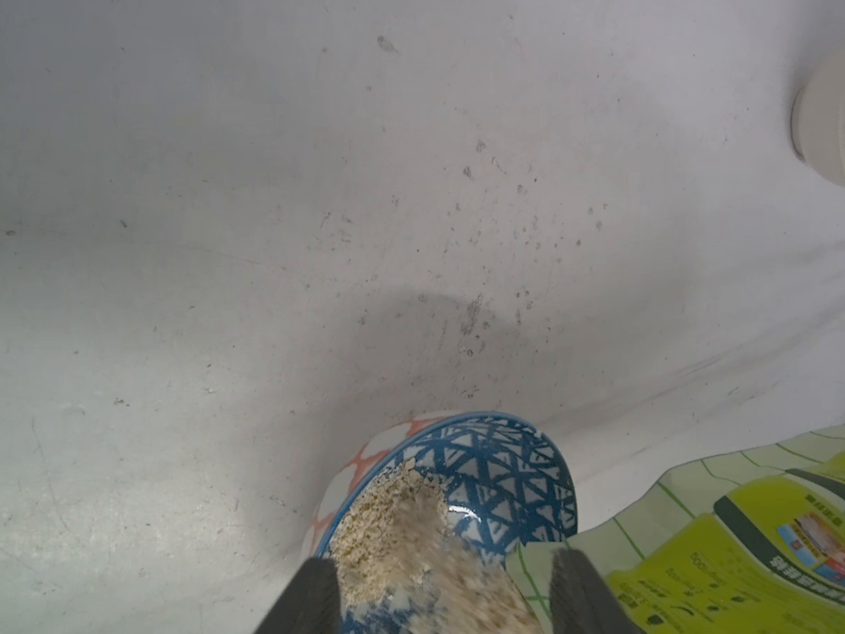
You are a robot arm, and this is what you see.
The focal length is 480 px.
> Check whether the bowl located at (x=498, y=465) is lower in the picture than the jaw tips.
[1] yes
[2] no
2
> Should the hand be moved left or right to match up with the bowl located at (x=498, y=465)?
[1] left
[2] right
2
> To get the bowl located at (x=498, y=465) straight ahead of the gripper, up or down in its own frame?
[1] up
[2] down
2
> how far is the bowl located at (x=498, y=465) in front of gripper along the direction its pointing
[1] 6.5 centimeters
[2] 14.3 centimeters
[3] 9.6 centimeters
3
